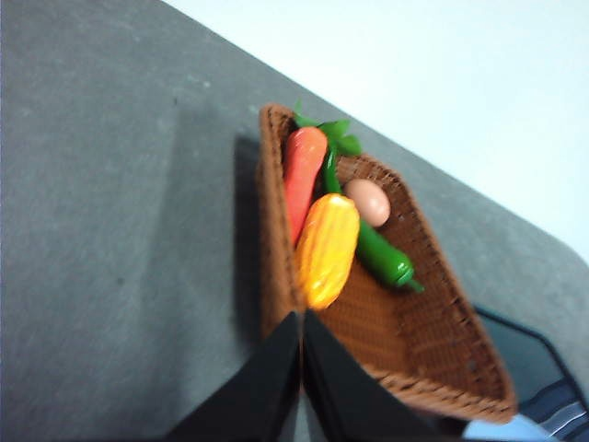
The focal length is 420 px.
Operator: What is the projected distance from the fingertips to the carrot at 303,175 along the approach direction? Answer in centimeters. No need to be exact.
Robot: 25 cm
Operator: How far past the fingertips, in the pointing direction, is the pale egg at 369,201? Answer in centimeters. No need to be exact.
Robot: 32 cm
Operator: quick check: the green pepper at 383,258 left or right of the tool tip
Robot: right
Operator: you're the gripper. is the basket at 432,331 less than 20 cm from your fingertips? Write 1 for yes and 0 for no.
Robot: 0
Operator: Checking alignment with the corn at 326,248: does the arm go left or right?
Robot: right
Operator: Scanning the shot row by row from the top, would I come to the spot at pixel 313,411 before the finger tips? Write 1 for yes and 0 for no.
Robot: 0
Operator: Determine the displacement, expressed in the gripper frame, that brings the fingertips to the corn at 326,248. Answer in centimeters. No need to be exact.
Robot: right 2 cm / down 5 cm / forward 17 cm
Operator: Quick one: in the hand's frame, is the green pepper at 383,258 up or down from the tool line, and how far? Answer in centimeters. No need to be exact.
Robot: down 10 cm
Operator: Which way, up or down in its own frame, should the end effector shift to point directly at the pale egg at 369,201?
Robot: down
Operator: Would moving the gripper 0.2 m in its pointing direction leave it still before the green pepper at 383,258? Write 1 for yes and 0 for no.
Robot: 1
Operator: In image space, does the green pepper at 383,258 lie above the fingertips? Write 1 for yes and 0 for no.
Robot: 1
